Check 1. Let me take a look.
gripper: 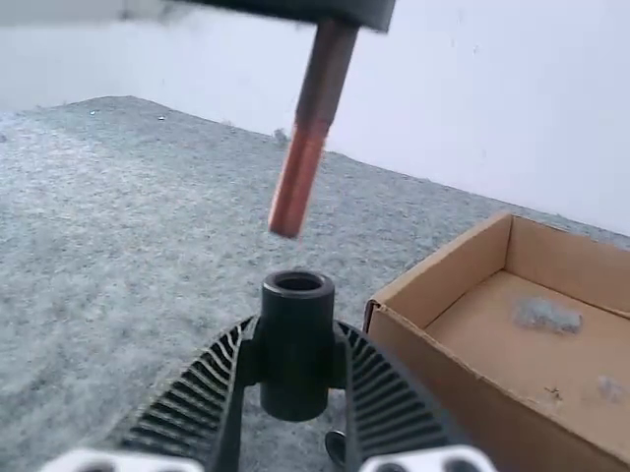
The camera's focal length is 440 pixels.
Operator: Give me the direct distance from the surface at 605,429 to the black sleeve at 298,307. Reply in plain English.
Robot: Around 15.9 cm.
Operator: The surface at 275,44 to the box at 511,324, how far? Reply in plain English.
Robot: About 39.0 cm, straight-line.
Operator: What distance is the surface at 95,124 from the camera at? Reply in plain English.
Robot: About 52.3 cm.
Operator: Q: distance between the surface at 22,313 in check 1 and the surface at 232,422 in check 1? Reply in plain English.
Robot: ~18.5 cm
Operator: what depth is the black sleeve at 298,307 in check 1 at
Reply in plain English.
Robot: About 10.5 cm.
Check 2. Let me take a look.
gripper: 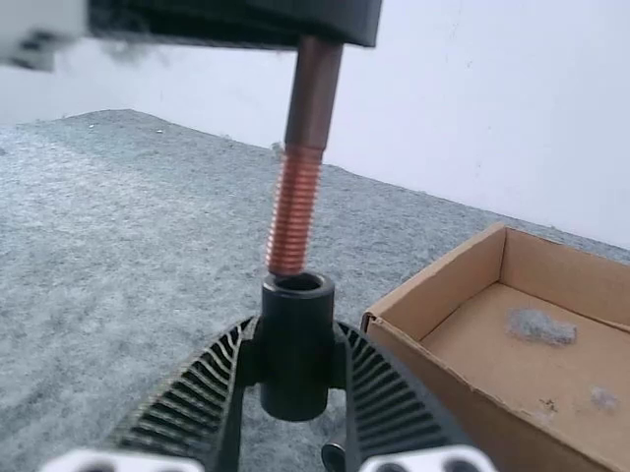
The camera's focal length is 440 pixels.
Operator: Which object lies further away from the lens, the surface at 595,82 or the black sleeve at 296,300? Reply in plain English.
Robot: The surface at 595,82, by depth.
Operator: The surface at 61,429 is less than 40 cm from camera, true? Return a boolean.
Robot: true
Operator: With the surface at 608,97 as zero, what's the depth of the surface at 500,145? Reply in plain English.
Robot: The surface at 500,145 is 5.4 cm farther back.
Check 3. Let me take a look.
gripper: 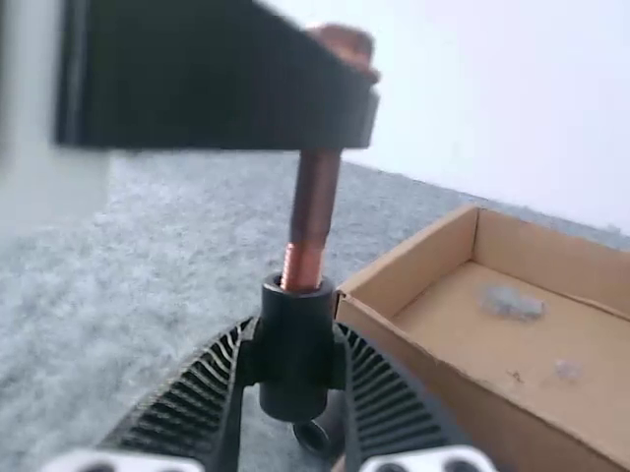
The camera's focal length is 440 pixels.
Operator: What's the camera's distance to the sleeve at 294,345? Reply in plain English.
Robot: Maybe 10.7 cm.
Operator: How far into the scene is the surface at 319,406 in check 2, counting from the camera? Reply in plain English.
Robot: Close to 11.9 cm.
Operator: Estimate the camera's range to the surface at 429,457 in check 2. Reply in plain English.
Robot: 7.4 cm or so.
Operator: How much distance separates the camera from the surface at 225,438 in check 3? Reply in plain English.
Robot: Close to 8.2 cm.
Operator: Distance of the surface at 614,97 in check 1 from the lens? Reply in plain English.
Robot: About 34.1 cm from the camera.
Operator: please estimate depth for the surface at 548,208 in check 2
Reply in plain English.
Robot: The depth is 39.3 cm.
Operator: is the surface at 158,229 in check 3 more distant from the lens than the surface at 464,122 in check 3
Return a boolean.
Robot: false
